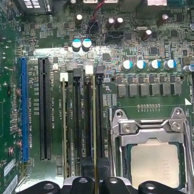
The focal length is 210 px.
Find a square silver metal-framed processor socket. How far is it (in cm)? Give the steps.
Position in the image: (155, 152)
Edge pixels: (110, 152), (192, 151)
Size in pixels = √((192 - 110)² + (152 - 151)²) = 82 px
True size ≈ 7.5 cm
Depth = focal length × true size / size in pixels = 210 × 7.5 / 82 = 19.2 cm
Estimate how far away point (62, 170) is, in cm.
18.6
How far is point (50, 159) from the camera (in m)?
0.186
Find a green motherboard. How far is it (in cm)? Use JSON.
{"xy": [134, 36], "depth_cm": 19.9}
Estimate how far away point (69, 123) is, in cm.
18.8
